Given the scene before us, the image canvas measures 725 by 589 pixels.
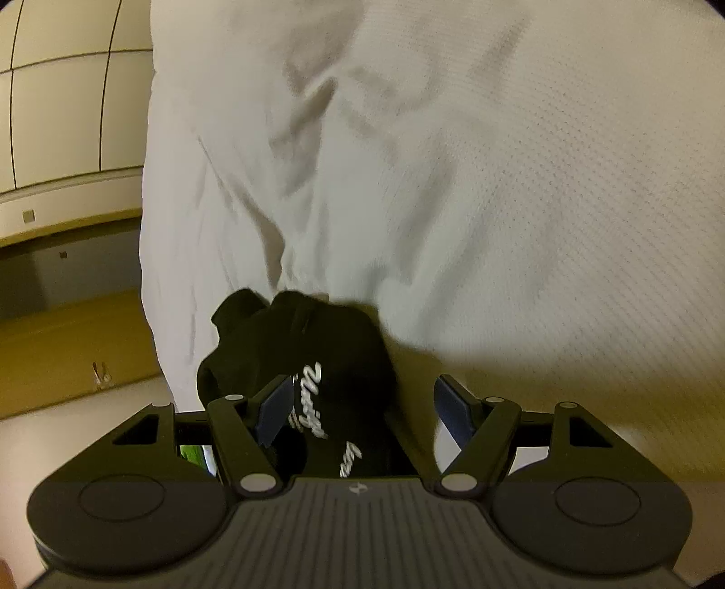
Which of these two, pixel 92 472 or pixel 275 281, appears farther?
pixel 275 281

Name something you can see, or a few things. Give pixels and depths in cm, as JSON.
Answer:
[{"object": "lettered hem", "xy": [317, 399], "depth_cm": 19.0}]

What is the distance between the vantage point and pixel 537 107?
0.12 m

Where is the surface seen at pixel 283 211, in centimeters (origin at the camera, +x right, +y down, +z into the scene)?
(-7.1, -9.7, 30.9)

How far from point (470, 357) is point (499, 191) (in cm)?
9.0

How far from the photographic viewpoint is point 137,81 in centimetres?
130.9

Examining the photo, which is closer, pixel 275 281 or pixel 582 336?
pixel 582 336

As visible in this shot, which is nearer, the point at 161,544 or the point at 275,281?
the point at 161,544

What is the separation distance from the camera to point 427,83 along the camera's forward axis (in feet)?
0.52

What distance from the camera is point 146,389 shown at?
5.831 ft

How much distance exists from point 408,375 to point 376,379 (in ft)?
0.08

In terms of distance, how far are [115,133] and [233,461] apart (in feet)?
7.60

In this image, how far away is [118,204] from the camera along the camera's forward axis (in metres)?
1.76

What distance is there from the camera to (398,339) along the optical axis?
0.22 metres

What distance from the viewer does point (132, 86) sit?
1.31m

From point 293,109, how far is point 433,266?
0.17 metres

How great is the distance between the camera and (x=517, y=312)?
0.15 metres

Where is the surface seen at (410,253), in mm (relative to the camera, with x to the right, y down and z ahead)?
(32, -35, 199)
